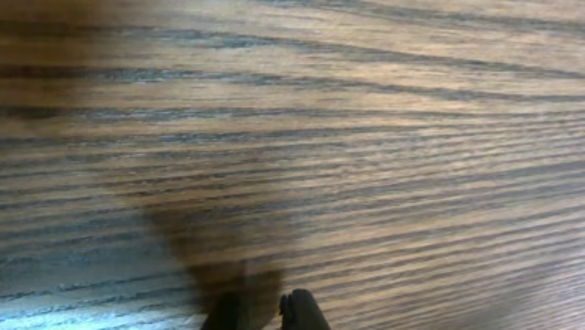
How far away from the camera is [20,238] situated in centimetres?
7.1

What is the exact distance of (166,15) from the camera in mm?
64

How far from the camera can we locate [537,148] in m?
0.118

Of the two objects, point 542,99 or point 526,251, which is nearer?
point 542,99

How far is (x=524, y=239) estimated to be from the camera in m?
0.137

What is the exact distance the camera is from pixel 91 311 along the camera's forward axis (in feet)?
0.277

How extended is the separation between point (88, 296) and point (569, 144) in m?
0.114

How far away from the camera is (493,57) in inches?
3.77

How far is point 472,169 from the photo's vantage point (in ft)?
0.364

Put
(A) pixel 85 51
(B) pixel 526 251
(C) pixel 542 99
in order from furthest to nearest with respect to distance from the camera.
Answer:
1. (B) pixel 526 251
2. (C) pixel 542 99
3. (A) pixel 85 51

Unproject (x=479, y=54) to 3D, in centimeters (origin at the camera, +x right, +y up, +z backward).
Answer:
(3.5, 2.1, -9.4)

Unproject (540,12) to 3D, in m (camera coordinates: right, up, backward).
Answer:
(0.048, 0.030, -0.095)

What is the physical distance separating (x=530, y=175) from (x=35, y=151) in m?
0.110

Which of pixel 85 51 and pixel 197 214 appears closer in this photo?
pixel 85 51

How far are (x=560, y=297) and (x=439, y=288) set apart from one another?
0.063m

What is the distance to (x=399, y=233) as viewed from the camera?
0.111 meters

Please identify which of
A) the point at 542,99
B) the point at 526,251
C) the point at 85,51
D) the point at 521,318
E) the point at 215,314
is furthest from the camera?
the point at 521,318

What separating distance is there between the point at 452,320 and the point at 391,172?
66mm

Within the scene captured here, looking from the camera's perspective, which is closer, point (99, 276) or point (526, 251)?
point (99, 276)

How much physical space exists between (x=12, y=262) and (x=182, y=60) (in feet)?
0.135

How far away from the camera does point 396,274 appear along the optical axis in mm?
119

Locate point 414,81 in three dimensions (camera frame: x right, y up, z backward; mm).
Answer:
(22, 15, -90)

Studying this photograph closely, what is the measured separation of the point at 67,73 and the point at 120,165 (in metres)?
0.016
